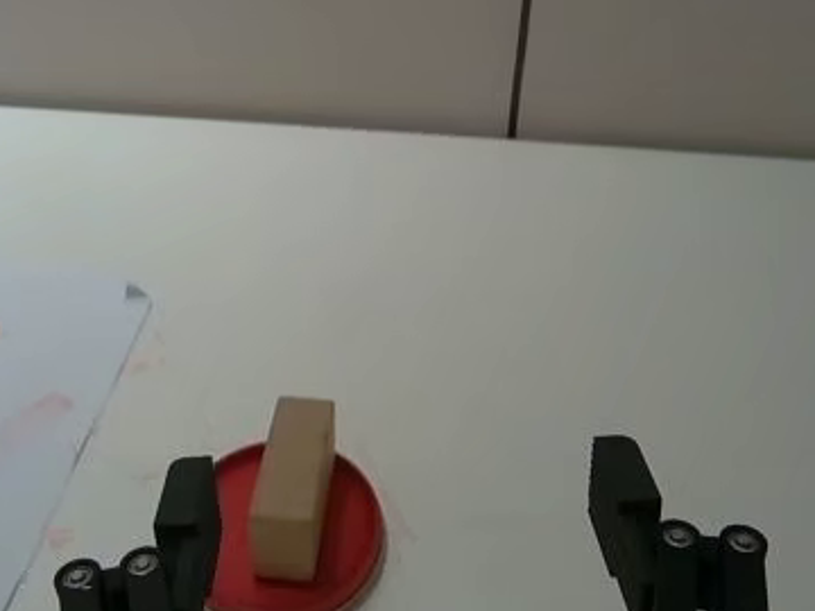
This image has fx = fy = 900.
Prompt: Please estimate the real-world length of the stamp at (295, 485), taking its longest visible dimension. Roughly is fine.
Response: I make the stamp at (295, 485) about 2 inches.

Prompt: teleop here, will the stamp at (295, 485) fit between the pads at 0.4 inches open? (yes/no)
Response: no

Prompt: Find the distance between the stamp at (295, 485) and the camera. Roughly is fine.
Response: About 10 inches.

